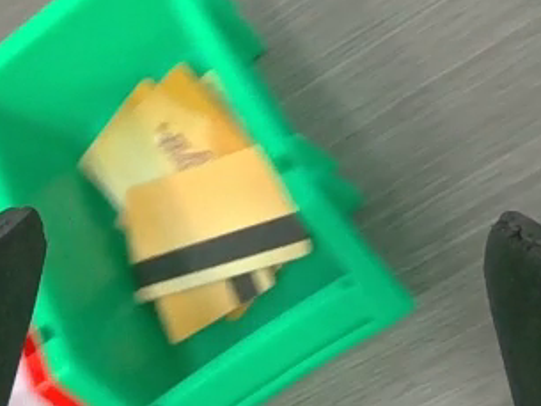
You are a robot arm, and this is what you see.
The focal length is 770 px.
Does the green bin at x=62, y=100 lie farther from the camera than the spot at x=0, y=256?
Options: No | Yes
Yes
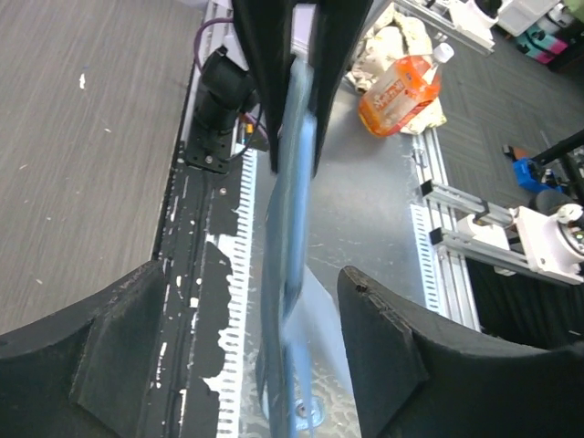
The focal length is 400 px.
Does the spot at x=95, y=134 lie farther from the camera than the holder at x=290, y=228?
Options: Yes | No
Yes
